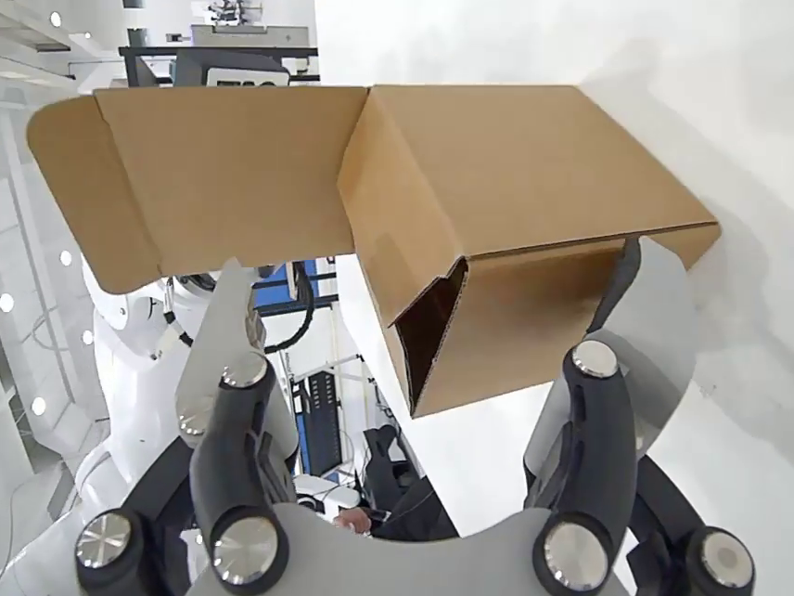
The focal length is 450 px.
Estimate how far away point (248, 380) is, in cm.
8.7
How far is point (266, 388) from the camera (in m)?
0.087
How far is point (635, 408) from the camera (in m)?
0.079
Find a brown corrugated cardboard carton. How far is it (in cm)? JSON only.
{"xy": [485, 210], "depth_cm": 10.5}
